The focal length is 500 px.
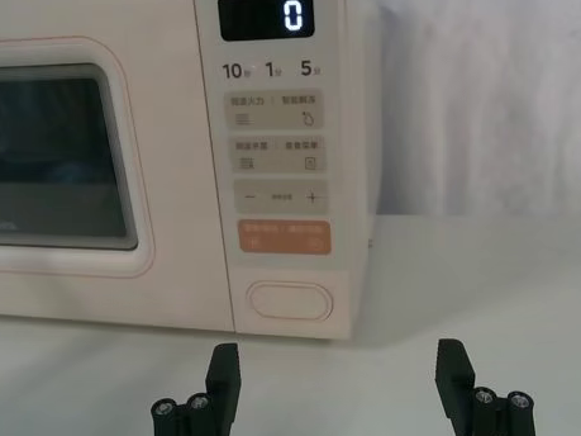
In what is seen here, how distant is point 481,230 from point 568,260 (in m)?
0.091

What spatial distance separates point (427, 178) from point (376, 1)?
8.43 inches

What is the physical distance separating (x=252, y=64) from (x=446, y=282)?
0.251 meters

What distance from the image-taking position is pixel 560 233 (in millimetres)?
484

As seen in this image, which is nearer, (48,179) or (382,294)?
(48,179)

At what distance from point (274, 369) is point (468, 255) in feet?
0.744

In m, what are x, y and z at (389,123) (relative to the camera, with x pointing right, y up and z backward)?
(0.118, 0.113, -0.586)

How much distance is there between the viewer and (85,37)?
0.949ft

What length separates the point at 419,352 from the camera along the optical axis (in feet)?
1.109

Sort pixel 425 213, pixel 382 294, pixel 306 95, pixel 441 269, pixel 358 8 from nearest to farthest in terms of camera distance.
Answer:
1. pixel 306 95
2. pixel 358 8
3. pixel 382 294
4. pixel 441 269
5. pixel 425 213

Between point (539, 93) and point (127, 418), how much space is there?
516 mm

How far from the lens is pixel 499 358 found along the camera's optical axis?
0.326m

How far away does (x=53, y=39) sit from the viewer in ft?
0.965

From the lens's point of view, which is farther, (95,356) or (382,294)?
(382,294)

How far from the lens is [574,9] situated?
50.3cm

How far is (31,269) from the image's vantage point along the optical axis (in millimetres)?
373

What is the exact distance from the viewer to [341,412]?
0.295 meters

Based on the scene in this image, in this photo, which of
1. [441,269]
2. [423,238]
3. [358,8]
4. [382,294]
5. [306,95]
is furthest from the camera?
[423,238]

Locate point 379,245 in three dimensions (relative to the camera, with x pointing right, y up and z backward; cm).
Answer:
(8.8, -2.6, -49.0)

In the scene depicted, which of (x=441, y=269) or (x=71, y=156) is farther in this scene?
(x=441, y=269)

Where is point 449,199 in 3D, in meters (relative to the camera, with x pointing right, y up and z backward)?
(0.197, 0.023, -0.606)

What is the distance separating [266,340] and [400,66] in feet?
1.168

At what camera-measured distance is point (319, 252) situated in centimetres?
31.0
